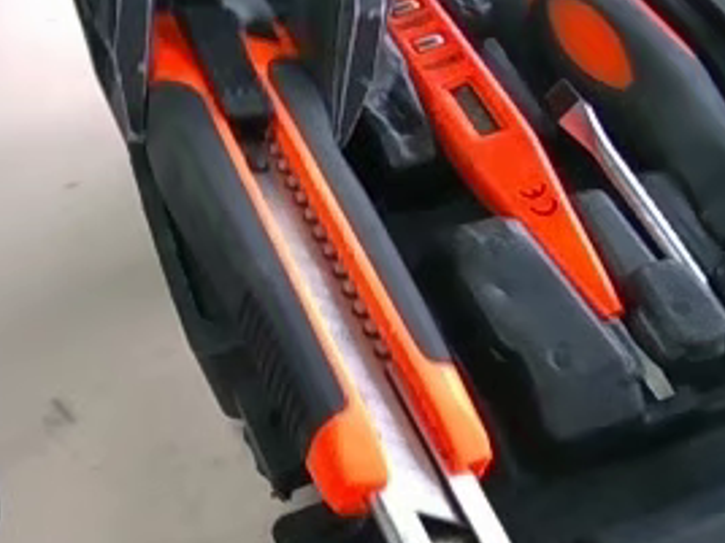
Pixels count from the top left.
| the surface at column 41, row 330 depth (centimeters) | 22 |
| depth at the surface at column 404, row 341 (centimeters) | 17 |
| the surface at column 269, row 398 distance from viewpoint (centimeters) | 18 |
